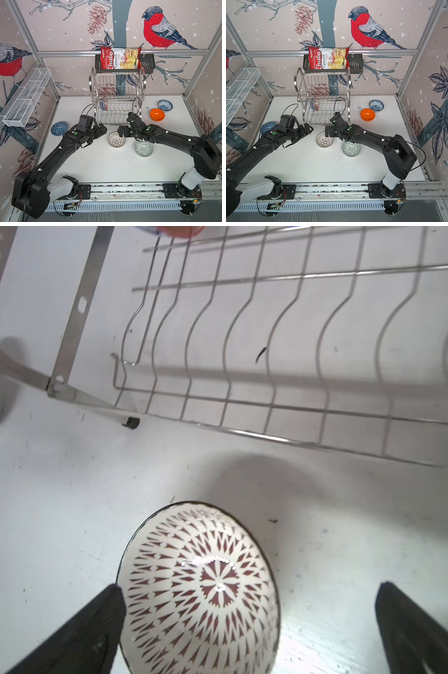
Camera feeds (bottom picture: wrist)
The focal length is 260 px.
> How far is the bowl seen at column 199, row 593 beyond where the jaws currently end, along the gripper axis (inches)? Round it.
3 in along the approach axis.
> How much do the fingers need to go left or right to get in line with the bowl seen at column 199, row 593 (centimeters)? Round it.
Probably 4 cm to the left.
